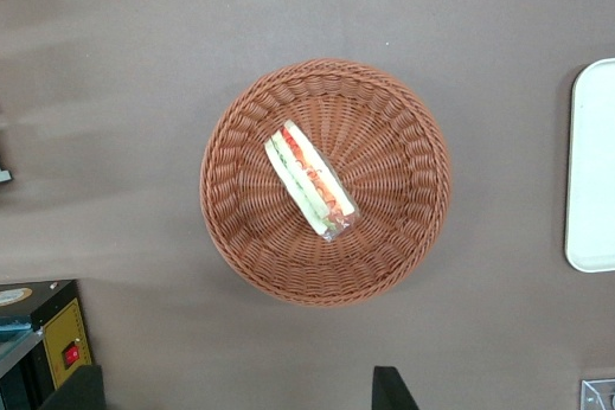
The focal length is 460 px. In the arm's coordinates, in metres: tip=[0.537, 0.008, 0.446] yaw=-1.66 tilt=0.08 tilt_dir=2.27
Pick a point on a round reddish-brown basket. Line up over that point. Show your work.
Round reddish-brown basket: at (236, 232)
Spot straight below the gripper: (282, 192)
Gap right in the picture ≈ -0.059 m
Gap up in the picture ≈ -0.049 m
Picture right, in the arm's axes = (cos(yaw), sin(yaw)) = (cos(-1.66), sin(-1.66)) = (-0.089, -0.996)
Picture up, in the arm's axes = (-sin(yaw), cos(yaw)) = (0.996, -0.089)
Move = gap right * picture right + gap up * picture up = -0.059 * (-0.089, -0.996) + (-0.049) * (0.996, -0.089) = (-0.044, 0.063) m
New position = tip + move = (0.537, 0.008) + (-0.044, 0.063) = (0.493, 0.071) m
Length of the move = sqrt((-0.044)^2 + 0.063^2) = 0.077 m
Lined up before the move (within 0.02 m)? 0.077 >= 0.02, so no
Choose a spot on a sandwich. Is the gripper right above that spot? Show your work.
Sandwich: at (308, 179)
Spot straight below the gripper: (282, 192)
Gap right in the picture ≈ 0.031 m
Gap up in the picture ≈ 0.027 m
Picture right, in the arm's axes = (cos(yaw), sin(yaw)) = (cos(-1.66), sin(-1.66)) = (-0.089, -0.996)
Picture up, in the arm's axes = (-sin(yaw), cos(yaw)) = (0.996, -0.089)
Move = gap right * picture right + gap up * picture up = 0.031 * (-0.089, -0.996) + 0.027 * (0.996, -0.089) = (0.024, -0.033) m
New position = tip + move = (0.537, 0.008) + (0.024, -0.033) = (0.561, -0.025) m
Length of the move = sqrt(0.024^2 + (-0.033)^2) = 0.041 m
Lined up (within 0.02 m)? 0.041 >= 0.02, so no
